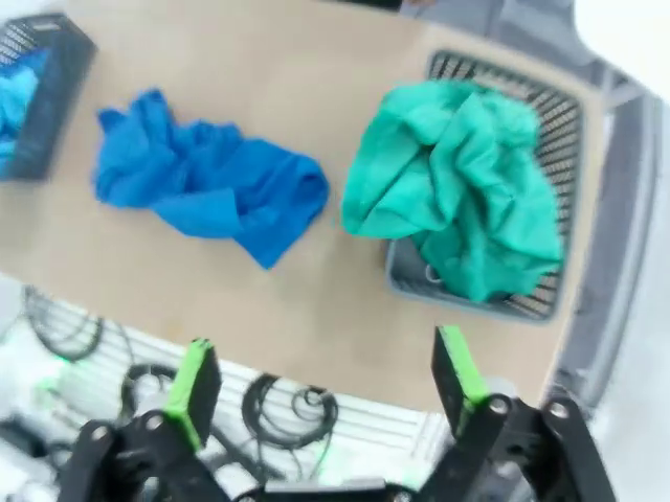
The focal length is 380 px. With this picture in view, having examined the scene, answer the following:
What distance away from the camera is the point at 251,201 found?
19.61 inches

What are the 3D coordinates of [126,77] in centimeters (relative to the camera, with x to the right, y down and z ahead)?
(-35.5, -31.1, 52.7)

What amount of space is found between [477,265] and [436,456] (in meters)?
0.483

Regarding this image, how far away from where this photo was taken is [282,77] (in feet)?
1.715

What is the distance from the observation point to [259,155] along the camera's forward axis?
497 mm

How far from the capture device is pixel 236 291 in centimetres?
53.8

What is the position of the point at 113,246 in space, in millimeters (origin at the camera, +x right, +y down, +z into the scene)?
(-354, -22, 538)

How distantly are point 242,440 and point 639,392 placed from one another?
60.78 inches

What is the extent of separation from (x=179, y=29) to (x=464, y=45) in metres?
0.471

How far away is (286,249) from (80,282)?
367 millimetres

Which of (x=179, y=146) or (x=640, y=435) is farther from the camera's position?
(x=640, y=435)

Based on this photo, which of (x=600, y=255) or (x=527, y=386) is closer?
(x=527, y=386)

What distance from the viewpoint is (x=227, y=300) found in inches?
21.20

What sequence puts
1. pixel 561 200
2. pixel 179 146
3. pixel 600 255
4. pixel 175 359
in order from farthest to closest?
pixel 600 255 > pixel 175 359 > pixel 179 146 > pixel 561 200

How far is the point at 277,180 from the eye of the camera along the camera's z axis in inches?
19.50

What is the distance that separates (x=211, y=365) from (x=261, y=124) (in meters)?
0.467

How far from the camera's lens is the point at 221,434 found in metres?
0.677

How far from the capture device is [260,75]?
0.523 metres

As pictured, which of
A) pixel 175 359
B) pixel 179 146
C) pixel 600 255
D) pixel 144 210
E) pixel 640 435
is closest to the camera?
pixel 179 146

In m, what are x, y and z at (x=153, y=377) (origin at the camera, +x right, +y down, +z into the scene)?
(-0.366, 0.236, 0.684)

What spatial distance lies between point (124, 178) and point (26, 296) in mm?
506

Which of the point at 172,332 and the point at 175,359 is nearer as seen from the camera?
the point at 172,332

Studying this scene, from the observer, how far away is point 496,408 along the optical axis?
0.087m
